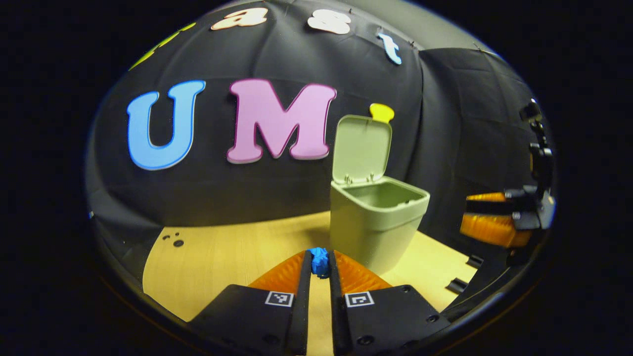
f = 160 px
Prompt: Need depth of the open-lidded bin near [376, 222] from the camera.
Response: I'd say 254 mm.

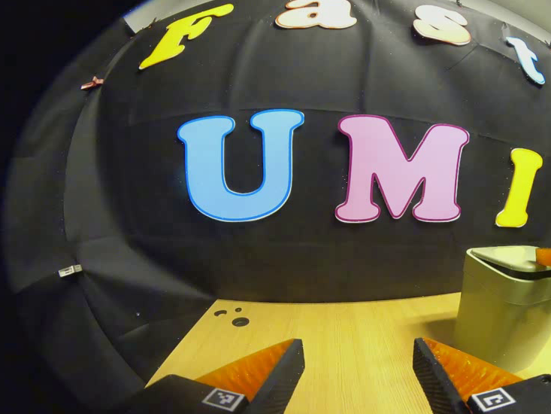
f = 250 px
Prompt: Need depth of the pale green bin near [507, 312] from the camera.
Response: I'd say 202 mm.

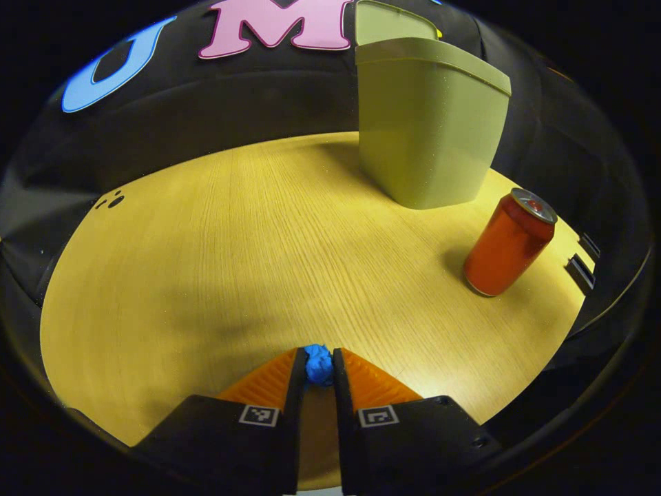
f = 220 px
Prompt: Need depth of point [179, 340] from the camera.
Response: I'd say 148 mm.

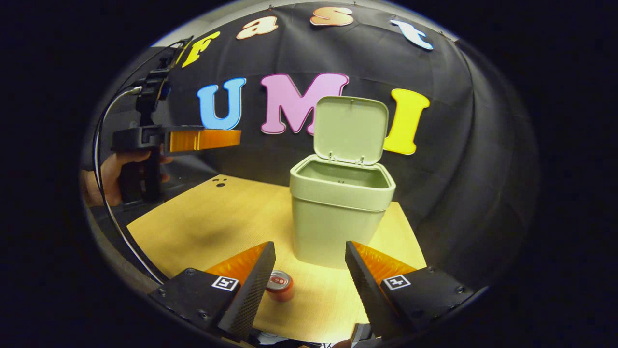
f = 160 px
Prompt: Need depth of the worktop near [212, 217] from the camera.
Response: I'd say 500 mm.

